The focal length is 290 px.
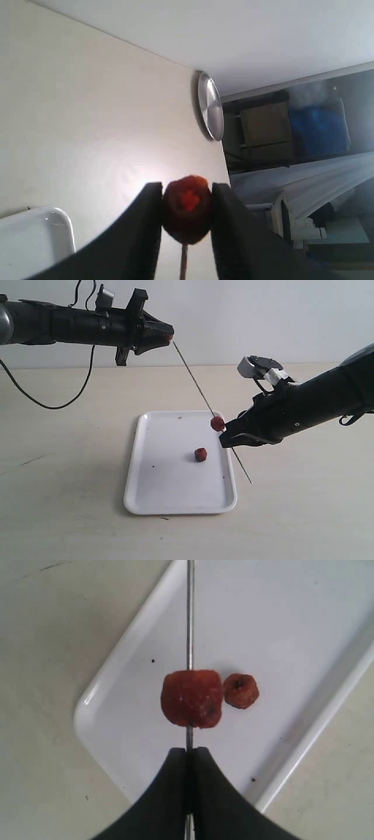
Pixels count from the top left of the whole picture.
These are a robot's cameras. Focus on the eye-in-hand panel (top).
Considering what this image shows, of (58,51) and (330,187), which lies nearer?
(58,51)

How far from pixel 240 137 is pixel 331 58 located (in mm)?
2815

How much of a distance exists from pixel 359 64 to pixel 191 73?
92.8 cm

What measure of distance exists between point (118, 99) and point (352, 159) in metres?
2.23

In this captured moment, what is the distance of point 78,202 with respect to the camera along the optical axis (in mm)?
328

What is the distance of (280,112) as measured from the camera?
3.68 meters

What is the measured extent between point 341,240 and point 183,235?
321.0 centimetres

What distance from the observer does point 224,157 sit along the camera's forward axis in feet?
2.98

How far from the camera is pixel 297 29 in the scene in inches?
25.76

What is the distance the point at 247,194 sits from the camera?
221.6 cm

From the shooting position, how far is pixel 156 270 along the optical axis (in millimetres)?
441

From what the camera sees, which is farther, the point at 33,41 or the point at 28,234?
the point at 33,41

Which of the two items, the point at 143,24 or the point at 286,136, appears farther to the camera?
the point at 286,136

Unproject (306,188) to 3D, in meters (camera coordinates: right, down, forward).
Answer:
(0.896, 0.451, 2.142)

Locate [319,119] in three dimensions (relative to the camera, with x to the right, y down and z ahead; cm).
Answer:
(161.1, -8.9, 349.6)

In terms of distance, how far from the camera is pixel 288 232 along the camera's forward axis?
173.1 centimetres

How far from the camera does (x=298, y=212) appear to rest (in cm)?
202.7
